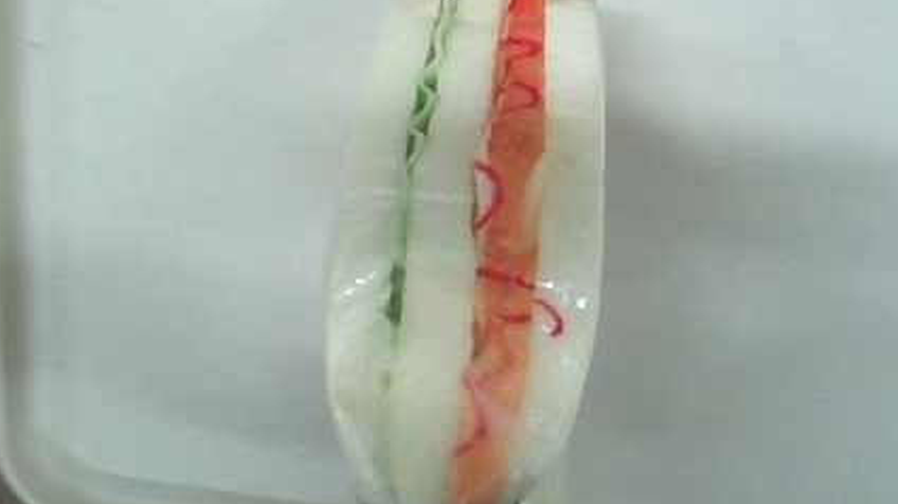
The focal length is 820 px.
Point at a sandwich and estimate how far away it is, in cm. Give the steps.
Location: (469, 263)
Edge pixels: (326, 340), (591, 348)
Span in pixels = sqrt((591 - 326)**2 + (348 - 340)**2) = 265 px
Real span ~ 4.1 cm
Depth = focal length * real span / span in pixels = 820 * 4.1 / 265 = 12.7 cm
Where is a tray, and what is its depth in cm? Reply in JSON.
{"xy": [890, 136], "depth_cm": 24.2}
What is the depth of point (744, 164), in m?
0.24
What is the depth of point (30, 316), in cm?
26.6
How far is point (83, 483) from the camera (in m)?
0.28
